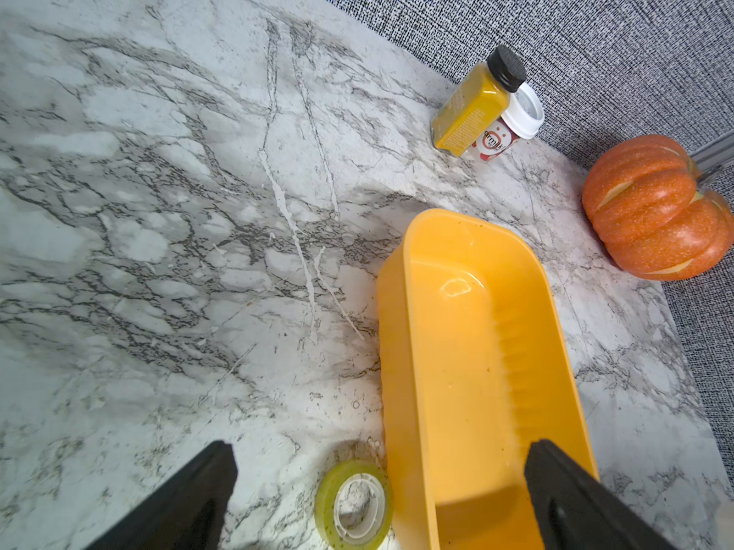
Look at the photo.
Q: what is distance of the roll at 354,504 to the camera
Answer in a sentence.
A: Its depth is about 7.8 inches.
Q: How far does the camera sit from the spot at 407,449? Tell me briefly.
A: Roughly 7.0 inches from the viewpoint.
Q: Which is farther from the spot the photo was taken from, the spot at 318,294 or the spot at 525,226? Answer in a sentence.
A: The spot at 525,226 lies farther out.
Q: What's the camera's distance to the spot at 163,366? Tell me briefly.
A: Roughly 6.9 inches.
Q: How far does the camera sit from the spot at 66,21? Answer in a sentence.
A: The depth is 8.4 inches.
